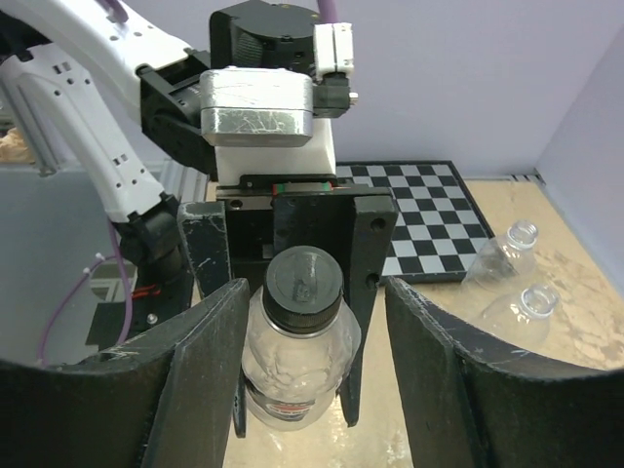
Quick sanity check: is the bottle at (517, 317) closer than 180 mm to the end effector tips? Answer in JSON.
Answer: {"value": false}
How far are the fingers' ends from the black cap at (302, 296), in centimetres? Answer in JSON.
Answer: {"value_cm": 1.5}
